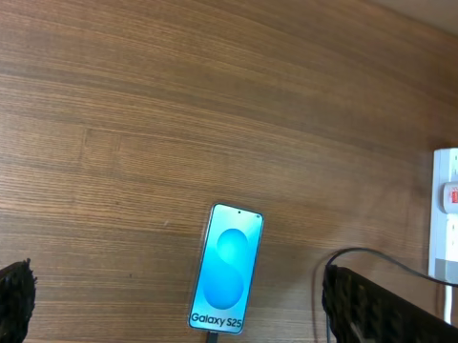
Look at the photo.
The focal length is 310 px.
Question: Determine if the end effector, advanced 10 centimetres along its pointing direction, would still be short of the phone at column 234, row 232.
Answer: yes

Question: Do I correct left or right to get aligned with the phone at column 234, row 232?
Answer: right

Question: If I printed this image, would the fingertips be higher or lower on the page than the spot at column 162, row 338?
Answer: higher

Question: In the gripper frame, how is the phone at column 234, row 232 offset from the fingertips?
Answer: 5.9 centimetres right, 15.6 centimetres down and 23.2 centimetres forward

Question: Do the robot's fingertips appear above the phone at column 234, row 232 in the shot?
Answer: no

